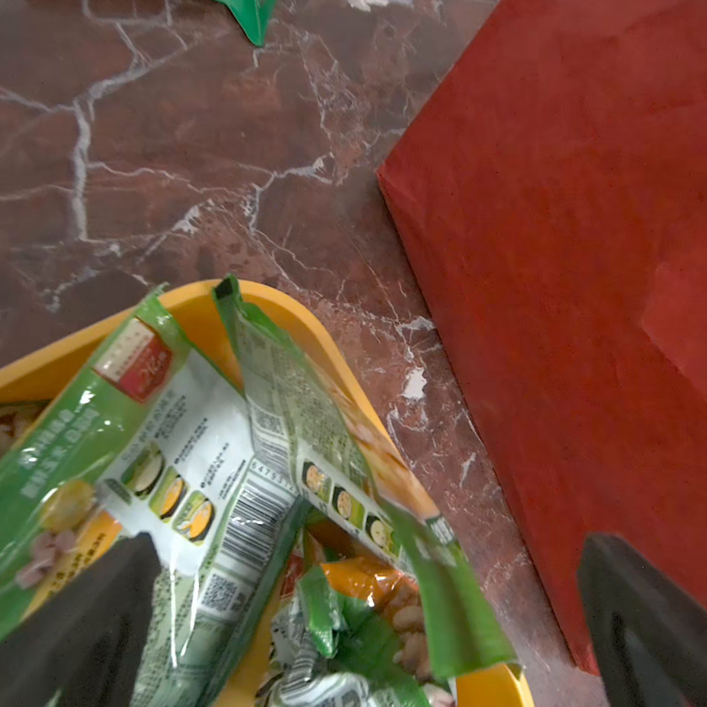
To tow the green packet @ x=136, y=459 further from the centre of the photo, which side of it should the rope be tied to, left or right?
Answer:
left
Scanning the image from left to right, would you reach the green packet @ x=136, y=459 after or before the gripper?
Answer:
before
